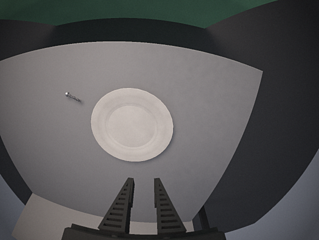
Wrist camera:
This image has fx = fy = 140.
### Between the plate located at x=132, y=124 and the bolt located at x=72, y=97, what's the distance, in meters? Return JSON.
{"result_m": 0.199}

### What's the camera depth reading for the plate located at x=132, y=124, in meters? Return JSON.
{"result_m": 0.393}

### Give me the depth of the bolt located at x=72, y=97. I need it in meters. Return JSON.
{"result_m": 0.339}

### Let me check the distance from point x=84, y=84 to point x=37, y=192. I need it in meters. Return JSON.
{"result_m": 0.995}

